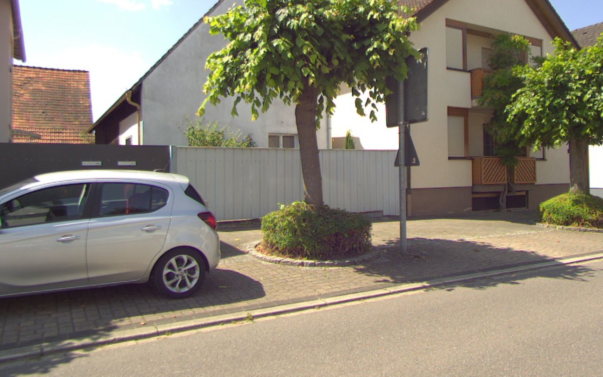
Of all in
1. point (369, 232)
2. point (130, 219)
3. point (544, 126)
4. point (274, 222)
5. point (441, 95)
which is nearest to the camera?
point (130, 219)

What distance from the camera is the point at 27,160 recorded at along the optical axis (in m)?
9.05

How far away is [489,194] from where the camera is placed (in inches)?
693

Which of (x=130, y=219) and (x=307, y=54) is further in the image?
(x=307, y=54)

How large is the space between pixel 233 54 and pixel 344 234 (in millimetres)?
3457

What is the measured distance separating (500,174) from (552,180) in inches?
145

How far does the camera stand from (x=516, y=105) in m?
13.0

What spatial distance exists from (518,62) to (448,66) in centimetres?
238

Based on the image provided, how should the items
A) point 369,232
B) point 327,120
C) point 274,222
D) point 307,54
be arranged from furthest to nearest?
1. point 327,120
2. point 369,232
3. point 274,222
4. point 307,54

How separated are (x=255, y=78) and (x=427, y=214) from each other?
7075mm

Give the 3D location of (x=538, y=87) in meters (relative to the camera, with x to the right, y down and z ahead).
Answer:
(6.18, -2.52, 11.67)

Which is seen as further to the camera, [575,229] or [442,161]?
[442,161]

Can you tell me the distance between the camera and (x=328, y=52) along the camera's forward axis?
7.07 m

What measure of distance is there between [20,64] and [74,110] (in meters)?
4.77

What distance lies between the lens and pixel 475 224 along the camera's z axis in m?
11.7

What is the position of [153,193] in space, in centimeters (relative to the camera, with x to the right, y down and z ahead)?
(-184, 5, 571)

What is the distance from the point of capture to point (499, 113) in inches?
587

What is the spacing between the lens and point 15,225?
479cm

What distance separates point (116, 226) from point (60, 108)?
26652 mm

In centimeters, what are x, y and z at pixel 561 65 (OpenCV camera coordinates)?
(704, -320, 1212)

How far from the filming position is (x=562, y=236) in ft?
33.4

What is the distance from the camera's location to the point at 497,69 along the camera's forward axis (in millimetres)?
14097
